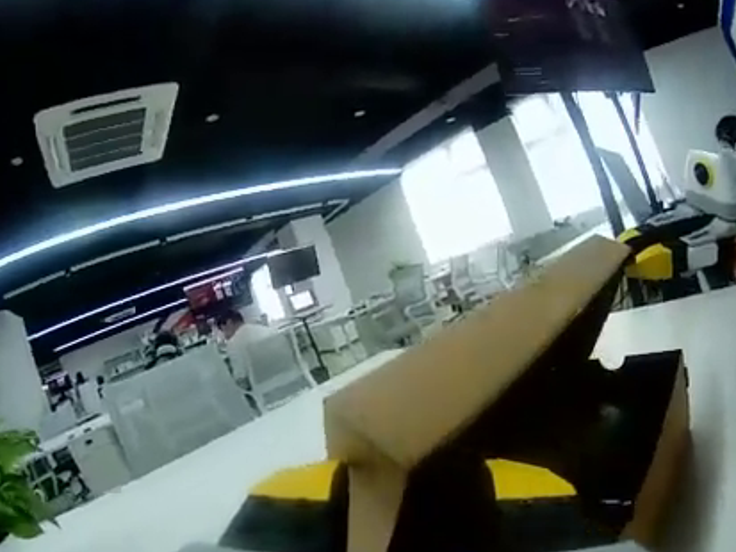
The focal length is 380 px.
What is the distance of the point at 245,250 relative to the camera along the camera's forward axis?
5.921 metres

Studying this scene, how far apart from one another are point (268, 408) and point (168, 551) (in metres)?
2.292

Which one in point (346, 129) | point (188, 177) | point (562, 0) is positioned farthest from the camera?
point (346, 129)

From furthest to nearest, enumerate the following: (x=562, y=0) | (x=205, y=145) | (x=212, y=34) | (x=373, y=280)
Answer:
(x=373, y=280)
(x=205, y=145)
(x=212, y=34)
(x=562, y=0)

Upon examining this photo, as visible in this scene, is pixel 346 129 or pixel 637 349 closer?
pixel 637 349

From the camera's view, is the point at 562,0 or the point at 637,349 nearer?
the point at 637,349

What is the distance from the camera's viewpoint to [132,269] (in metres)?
5.030

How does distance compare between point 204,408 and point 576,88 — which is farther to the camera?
point 204,408

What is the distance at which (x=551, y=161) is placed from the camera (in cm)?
402.2

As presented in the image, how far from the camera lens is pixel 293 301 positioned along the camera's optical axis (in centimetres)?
383.1

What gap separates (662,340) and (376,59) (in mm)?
3238

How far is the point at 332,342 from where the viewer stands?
167.90 inches

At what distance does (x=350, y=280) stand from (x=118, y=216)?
355.4 centimetres

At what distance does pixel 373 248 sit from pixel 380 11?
145.71 inches

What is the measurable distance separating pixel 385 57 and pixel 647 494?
3512 mm

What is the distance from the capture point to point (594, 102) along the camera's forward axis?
331.9 cm

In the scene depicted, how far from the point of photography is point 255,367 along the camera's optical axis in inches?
100.77

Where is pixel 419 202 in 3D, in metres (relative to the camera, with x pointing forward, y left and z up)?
(5.520, -0.764, 1.116)

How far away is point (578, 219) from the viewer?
12.632 feet

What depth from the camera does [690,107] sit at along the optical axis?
101.51 inches

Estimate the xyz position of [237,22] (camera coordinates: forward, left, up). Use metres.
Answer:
(1.850, 0.851, 1.590)

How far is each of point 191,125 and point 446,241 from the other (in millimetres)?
3758

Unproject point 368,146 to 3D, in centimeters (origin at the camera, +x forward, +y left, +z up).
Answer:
(493.7, 2.3, 177.4)
